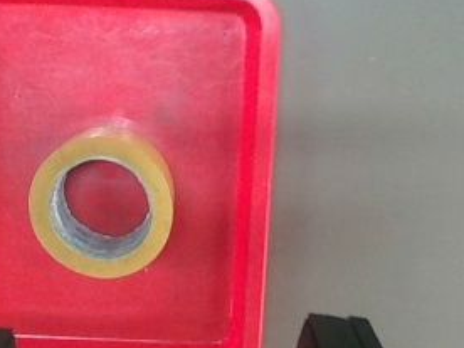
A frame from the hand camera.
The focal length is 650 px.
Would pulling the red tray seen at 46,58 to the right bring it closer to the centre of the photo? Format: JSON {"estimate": "yes"}
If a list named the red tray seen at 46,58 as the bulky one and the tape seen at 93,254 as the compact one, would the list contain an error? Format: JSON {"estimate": "no"}
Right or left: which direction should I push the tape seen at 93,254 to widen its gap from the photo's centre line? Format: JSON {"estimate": "left"}
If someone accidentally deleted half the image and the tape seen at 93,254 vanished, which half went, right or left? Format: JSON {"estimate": "left"}
